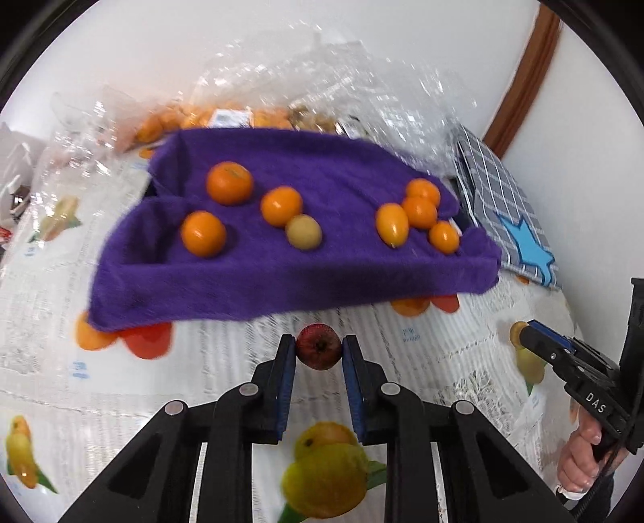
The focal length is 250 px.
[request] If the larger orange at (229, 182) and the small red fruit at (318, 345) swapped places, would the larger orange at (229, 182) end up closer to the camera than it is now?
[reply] yes
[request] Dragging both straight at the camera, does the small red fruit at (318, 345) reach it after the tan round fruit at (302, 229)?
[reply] no
